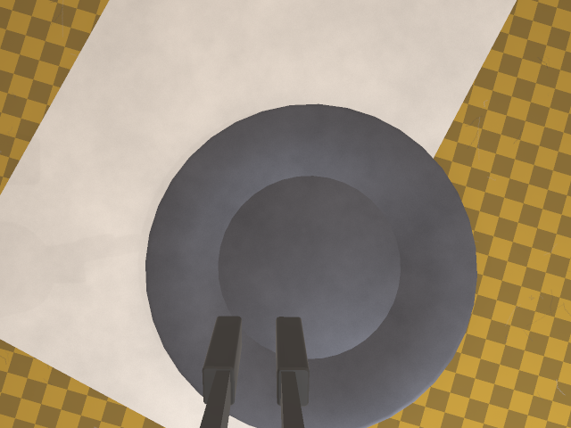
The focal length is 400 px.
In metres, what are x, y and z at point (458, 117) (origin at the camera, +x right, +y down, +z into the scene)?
(0.149, -0.084, 0.352)

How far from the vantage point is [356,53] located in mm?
345

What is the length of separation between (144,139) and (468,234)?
10.96 inches

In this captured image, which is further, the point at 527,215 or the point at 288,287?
the point at 527,215

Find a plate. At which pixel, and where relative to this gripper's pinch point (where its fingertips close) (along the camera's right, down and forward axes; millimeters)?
[317, 256], offset (36, -7, 192)

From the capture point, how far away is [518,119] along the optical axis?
35.6 cm

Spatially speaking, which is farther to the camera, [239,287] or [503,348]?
[503,348]

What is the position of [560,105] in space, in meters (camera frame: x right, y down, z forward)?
(0.238, -0.094, 0.359)

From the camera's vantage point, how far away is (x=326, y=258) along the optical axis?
33.5 centimetres

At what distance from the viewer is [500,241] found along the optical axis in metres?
0.352

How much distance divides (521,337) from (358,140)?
0.722 feet

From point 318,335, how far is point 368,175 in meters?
0.140

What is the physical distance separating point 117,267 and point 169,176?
0.287 ft

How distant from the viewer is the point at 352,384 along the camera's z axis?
327 mm

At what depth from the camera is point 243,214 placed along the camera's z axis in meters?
0.330

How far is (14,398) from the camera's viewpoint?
0.318 meters

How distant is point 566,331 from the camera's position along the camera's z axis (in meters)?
0.355
